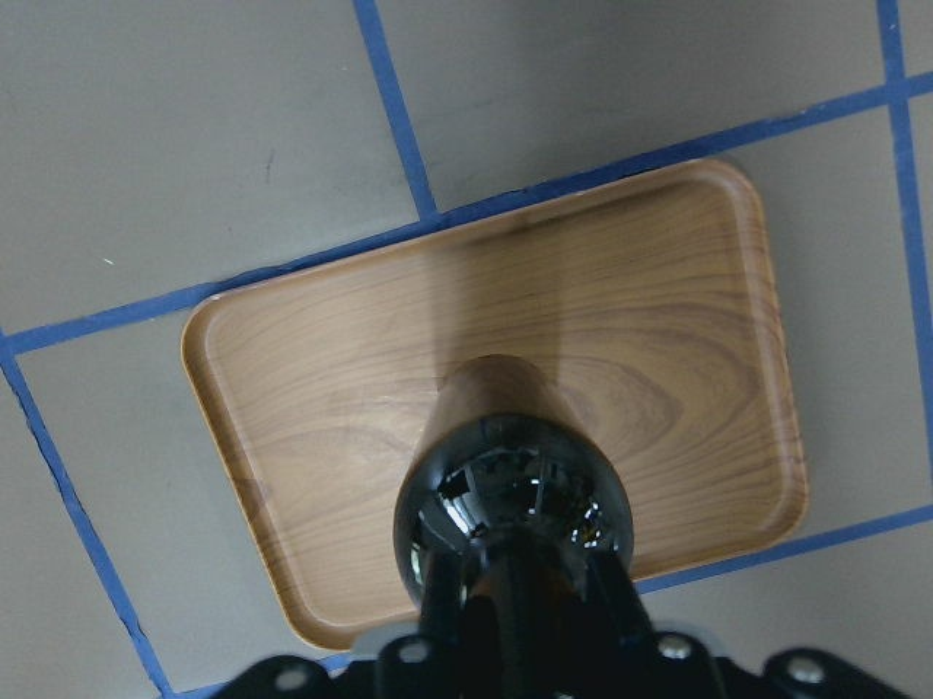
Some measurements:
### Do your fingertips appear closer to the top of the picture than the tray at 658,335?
no

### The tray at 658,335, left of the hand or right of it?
right

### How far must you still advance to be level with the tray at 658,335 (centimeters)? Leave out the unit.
21.2

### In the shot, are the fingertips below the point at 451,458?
yes

